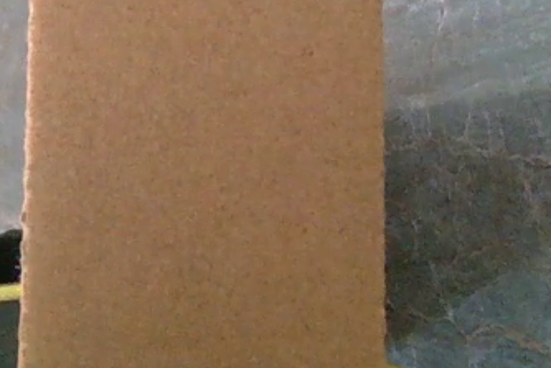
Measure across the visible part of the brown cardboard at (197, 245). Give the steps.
True span: about 4.0 cm
Endpoints: (26, 245), (382, 247)
Span in the image = sqrt((382 - 26)^2 + (247 - 245)^2) = 356 px
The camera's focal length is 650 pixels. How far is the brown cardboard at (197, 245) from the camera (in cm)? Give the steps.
Depth = focal length * true span / span in the image = 650 * 4.0 / 356 = 7.3 cm
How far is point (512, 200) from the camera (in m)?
0.195
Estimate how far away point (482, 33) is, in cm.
20.2
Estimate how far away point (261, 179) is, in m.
0.072
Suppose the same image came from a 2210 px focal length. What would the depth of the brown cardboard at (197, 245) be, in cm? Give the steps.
Depth = focal length * true span / span in the image = 2210 * 4.0 / 356 = 24.8 cm
